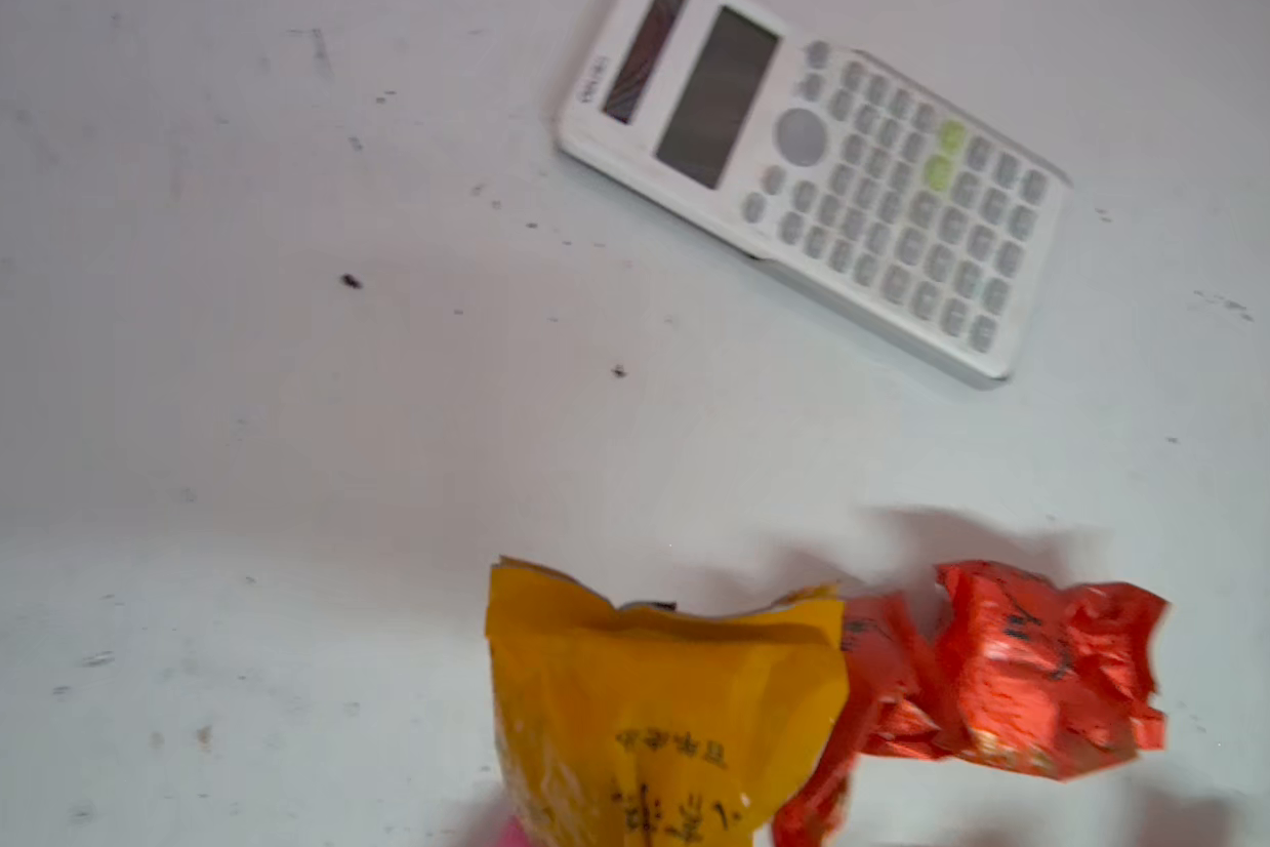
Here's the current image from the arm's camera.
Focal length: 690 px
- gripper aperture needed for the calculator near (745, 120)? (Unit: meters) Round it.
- 0.08 meters
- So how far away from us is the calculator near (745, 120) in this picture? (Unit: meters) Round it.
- 0.23 meters
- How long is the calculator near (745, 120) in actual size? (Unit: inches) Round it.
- 7 inches
